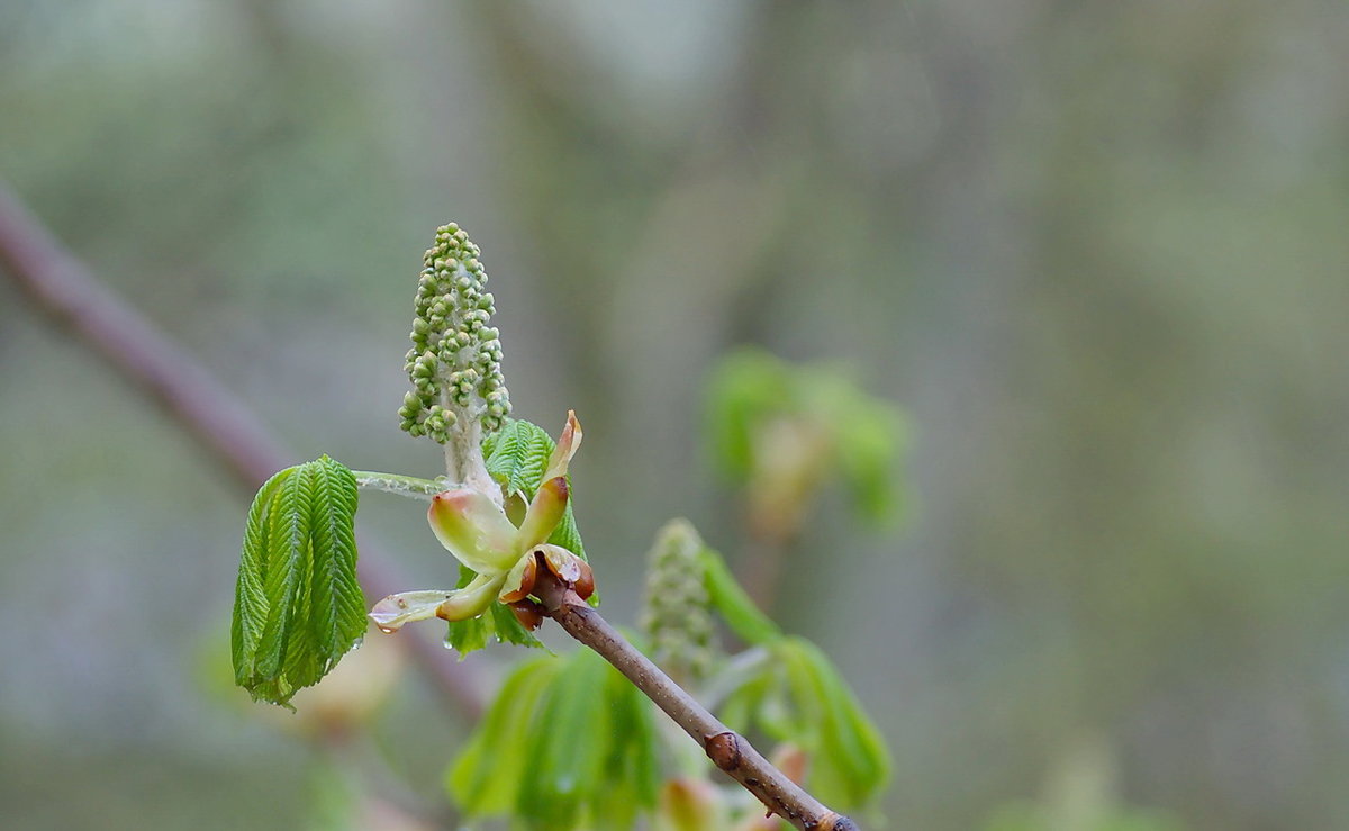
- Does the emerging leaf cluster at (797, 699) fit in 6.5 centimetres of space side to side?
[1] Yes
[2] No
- 1
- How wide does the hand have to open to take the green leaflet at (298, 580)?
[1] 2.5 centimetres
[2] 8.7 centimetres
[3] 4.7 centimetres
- 1
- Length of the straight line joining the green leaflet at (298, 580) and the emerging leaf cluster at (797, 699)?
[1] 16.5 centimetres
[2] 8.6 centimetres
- 1
